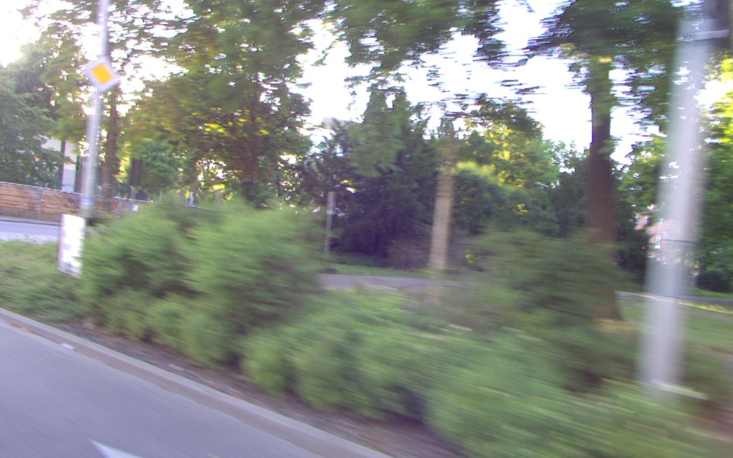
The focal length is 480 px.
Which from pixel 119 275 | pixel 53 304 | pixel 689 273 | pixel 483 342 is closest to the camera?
pixel 689 273

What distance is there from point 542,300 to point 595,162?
715 centimetres

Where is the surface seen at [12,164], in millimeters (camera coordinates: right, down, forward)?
(-24956, -4391, 34762)

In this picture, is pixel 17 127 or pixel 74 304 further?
pixel 17 127

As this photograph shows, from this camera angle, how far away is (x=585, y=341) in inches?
206

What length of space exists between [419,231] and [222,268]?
19198 mm

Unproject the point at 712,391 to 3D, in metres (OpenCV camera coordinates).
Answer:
(3.29, 1.49, 4.46)

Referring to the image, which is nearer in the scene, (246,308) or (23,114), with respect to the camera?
(246,308)

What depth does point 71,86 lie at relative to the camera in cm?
1088

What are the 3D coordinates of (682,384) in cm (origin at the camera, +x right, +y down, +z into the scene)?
(314, 149, 467)

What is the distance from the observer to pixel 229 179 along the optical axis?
68.6ft

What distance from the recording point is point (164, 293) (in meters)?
6.07

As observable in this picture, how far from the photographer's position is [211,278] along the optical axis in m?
4.72

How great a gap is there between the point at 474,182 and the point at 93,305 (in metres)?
21.1

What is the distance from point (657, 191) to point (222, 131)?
64.4 ft

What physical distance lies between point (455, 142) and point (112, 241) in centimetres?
462

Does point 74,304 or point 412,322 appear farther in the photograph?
point 74,304

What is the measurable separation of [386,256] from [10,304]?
22214 millimetres

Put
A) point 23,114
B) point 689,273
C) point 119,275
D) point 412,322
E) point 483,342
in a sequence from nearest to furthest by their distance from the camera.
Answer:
1. point 689,273
2. point 483,342
3. point 412,322
4. point 119,275
5. point 23,114

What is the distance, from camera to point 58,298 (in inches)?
260

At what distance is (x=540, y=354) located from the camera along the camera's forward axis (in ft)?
15.9

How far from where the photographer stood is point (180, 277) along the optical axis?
5895 mm

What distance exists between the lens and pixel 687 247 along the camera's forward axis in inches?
151
